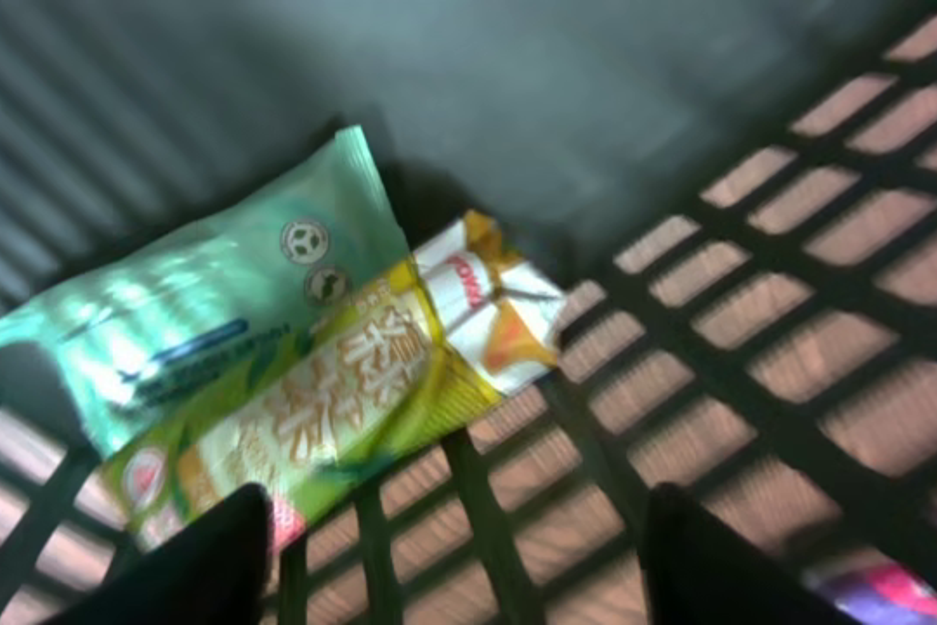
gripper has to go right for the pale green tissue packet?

no

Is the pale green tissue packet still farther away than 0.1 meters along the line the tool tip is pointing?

no

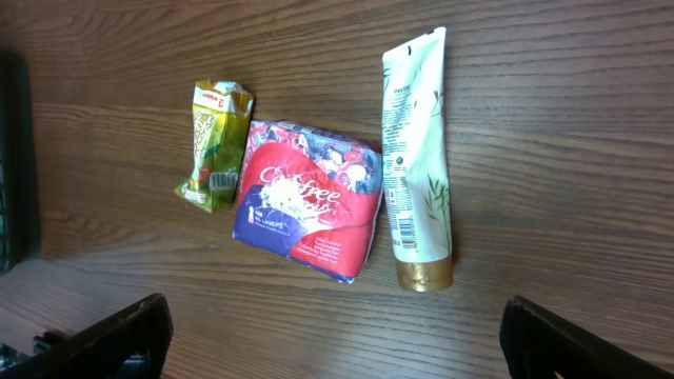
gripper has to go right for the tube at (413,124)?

yes

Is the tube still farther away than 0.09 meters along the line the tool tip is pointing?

yes

